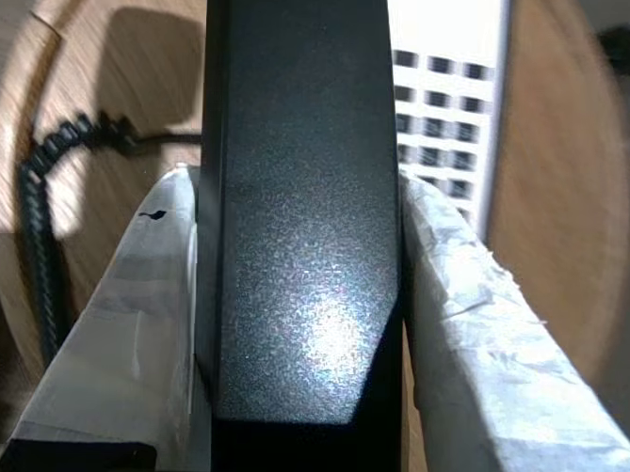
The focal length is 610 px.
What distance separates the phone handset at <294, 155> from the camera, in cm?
It's about 9.9 cm away.
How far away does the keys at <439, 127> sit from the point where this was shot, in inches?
Roughly 12.7 in from the viewpoint.
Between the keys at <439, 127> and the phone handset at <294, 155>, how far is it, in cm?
Straight line: 23.9 cm.
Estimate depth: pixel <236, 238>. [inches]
Somewhere near 3.7 in.
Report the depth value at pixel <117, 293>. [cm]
Close to 7.9 cm.
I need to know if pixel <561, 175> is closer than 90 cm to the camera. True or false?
true
